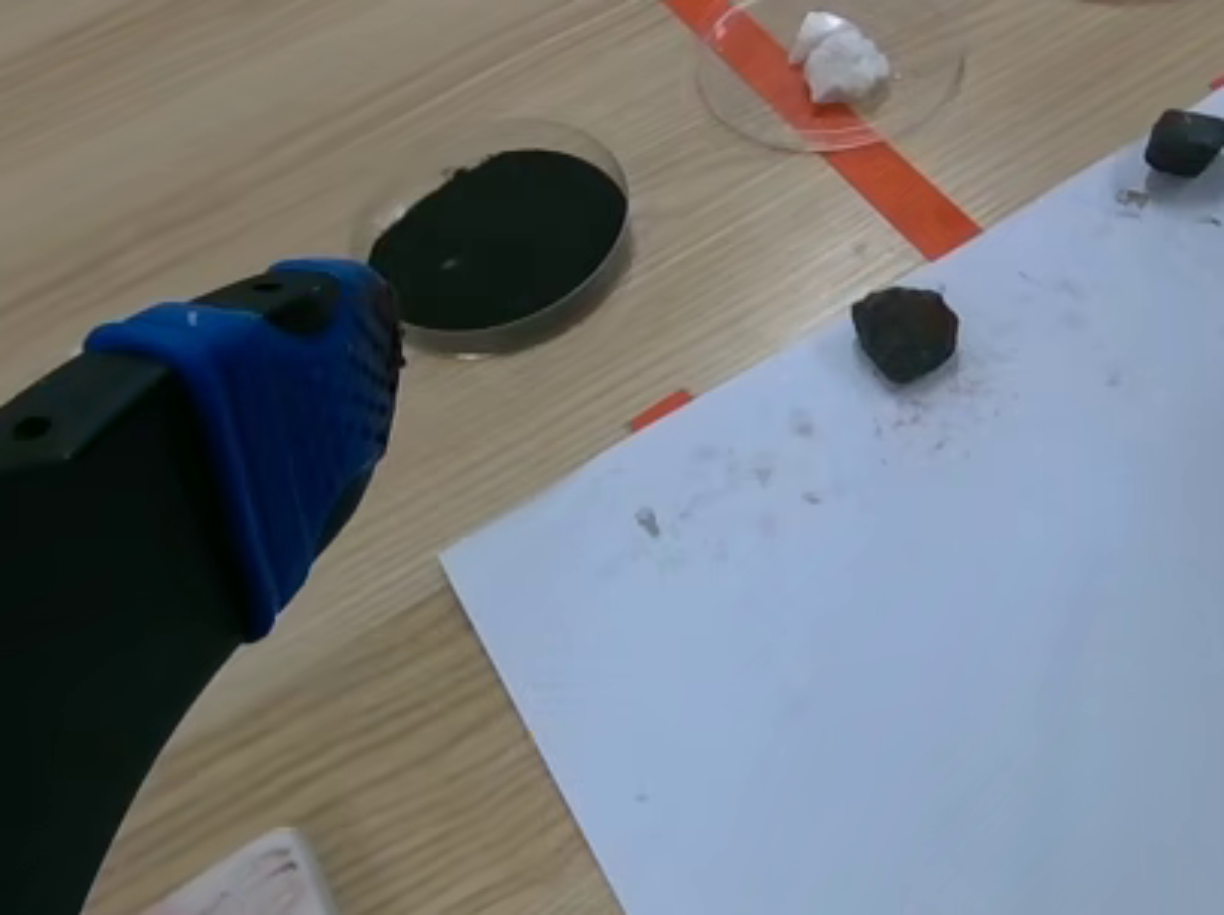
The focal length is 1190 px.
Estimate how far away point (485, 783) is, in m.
0.273
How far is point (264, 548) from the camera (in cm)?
9.8
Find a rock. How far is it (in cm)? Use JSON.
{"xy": [905, 327], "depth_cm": 32.2}
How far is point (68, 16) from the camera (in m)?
0.487
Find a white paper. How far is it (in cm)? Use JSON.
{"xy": [980, 696], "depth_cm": 27.2}
